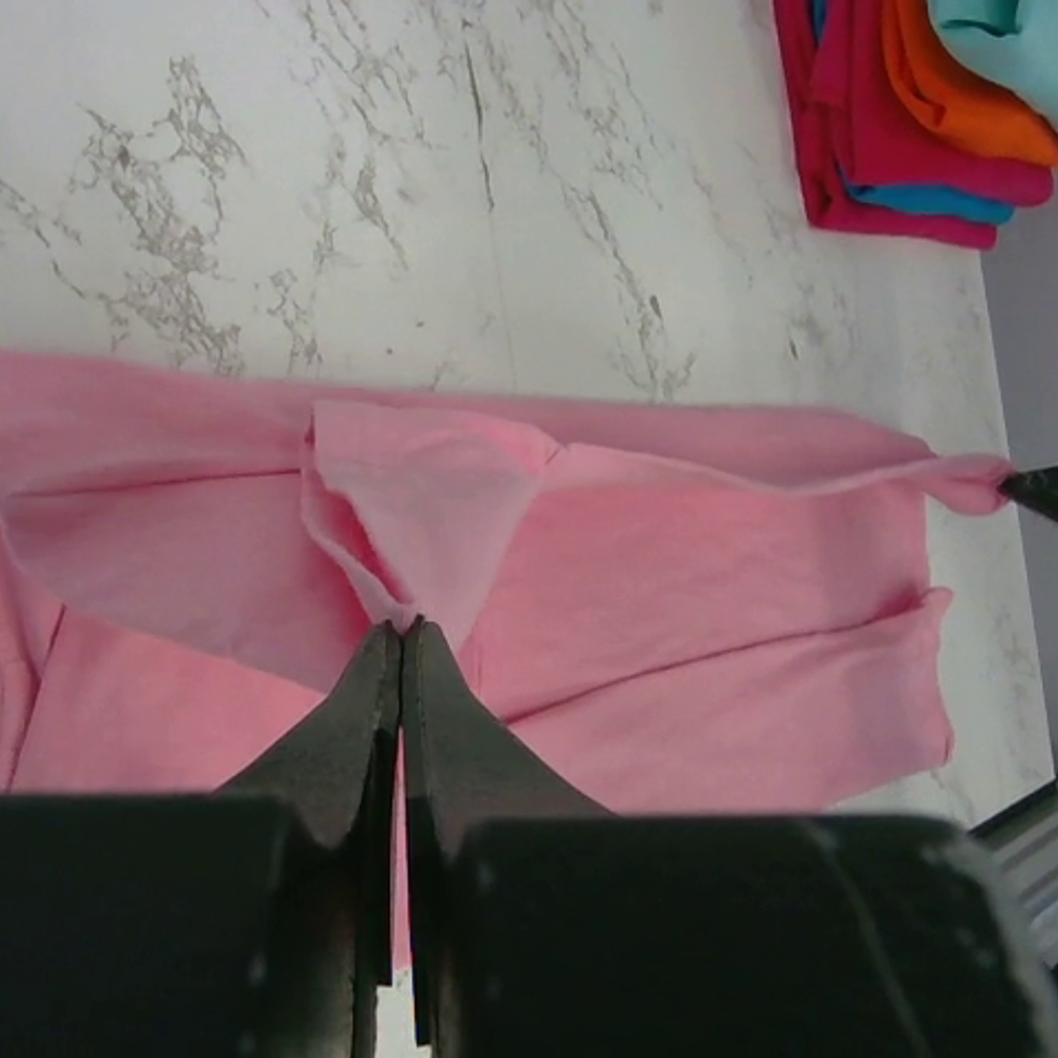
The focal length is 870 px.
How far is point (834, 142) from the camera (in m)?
0.556
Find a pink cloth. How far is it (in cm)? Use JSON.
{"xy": [832, 210], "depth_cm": 57.2}
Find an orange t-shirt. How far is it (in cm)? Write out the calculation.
Location: (968, 111)
Edge pixels: (931, 130), (982, 78)
Apparent size = √((982 - 931)² + (130 - 78)²) = 73 px
Physical size ≈ 4.2 cm
Depth = focal length · physical size / apparent size = 870 · 4.2 / 73 = 50.1 cm
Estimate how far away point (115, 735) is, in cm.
32.1
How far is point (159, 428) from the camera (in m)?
0.326
